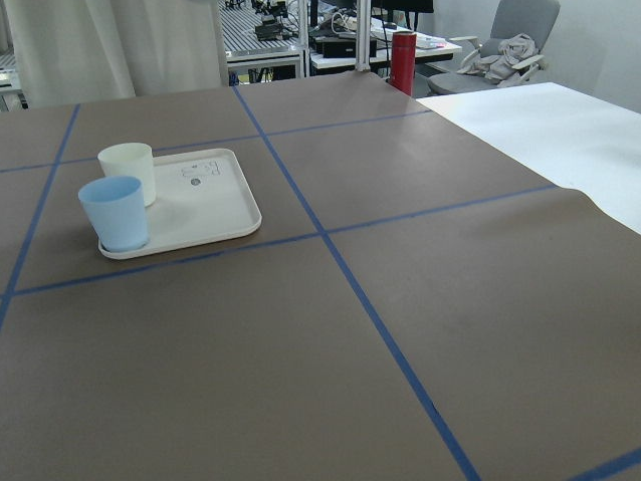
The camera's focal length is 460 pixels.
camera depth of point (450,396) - 438 mm.
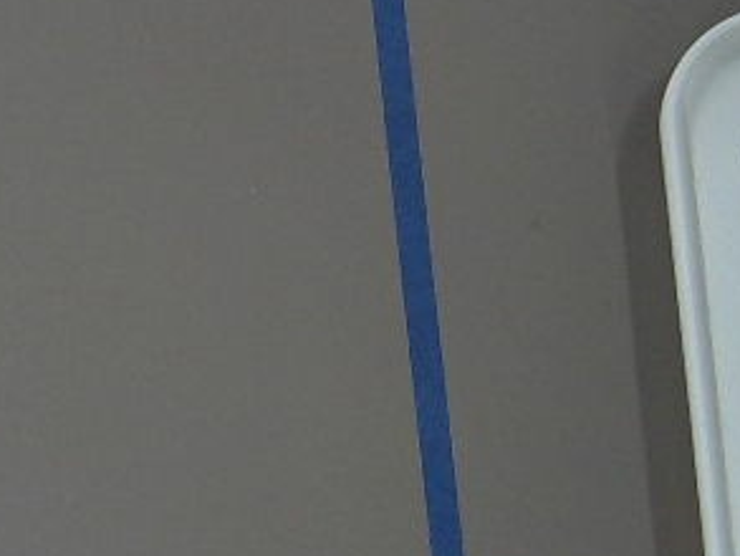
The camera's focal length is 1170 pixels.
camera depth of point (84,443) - 362 mm.
